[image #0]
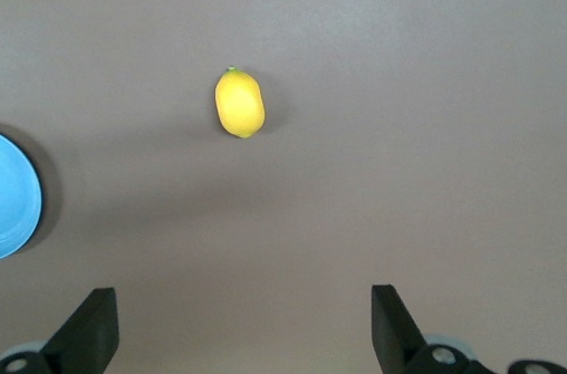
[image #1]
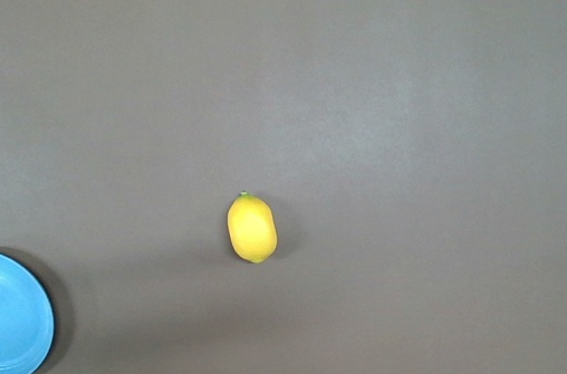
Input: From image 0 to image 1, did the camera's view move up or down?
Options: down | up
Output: up
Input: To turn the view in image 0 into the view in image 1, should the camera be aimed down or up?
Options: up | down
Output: up
